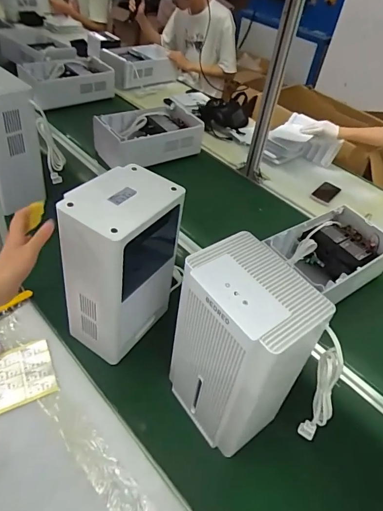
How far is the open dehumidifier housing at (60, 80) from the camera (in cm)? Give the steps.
Endpoints: (20, 79), (113, 69)
True size: about 41.3 cm
Size in the image = sqrt((113 - 20)^2 + (79 - 69)^2) = 94 px
Focal length: about 380 px
Distance = focal length * true size / size in the image = 380 * 41.3 / 94 = 167.0 cm
